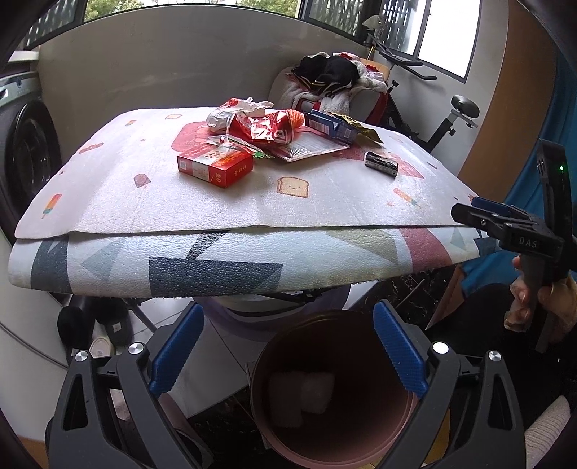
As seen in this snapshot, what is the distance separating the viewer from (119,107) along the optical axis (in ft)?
2.322

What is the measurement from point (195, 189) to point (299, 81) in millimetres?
1194

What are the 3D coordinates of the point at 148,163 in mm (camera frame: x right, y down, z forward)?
(-203, -113, 268)

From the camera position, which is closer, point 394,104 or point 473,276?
point 473,276

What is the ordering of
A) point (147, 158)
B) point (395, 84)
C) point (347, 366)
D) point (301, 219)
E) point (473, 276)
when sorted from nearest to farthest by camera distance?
1. point (301, 219)
2. point (147, 158)
3. point (347, 366)
4. point (473, 276)
5. point (395, 84)

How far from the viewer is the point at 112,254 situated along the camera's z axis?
0.530ft

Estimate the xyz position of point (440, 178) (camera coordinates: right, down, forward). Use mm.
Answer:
(372, -149, 431)

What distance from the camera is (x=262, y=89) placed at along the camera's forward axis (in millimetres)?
1146

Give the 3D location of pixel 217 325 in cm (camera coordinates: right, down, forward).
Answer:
(-20.8, 25.9, 61.4)

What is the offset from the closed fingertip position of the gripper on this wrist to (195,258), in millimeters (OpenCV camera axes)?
(-78, -19, 49)

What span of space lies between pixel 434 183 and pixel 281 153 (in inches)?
13.34

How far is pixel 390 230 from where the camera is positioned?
0.248 m

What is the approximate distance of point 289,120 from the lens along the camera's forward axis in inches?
11.66

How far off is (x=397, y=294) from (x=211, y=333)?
27.26 inches

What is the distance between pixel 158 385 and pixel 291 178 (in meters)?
0.271

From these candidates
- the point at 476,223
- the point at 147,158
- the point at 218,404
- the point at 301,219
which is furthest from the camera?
the point at 218,404

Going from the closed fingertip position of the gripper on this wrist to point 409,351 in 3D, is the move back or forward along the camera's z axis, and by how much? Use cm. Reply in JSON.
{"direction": "back", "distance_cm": 6.0}

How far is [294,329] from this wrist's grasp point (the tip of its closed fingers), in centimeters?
19.9

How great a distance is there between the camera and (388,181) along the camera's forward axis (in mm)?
339

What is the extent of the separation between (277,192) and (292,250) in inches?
3.45

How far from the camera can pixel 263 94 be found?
1181mm

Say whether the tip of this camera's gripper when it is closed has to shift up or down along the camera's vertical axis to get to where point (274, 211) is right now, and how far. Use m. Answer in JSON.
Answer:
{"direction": "up", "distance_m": 0.064}

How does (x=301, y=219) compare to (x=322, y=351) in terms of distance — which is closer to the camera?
(x=301, y=219)

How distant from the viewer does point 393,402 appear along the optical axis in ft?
0.879

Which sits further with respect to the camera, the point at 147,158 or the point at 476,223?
the point at 147,158

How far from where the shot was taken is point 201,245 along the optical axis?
188 mm

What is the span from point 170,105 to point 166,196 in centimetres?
105.7
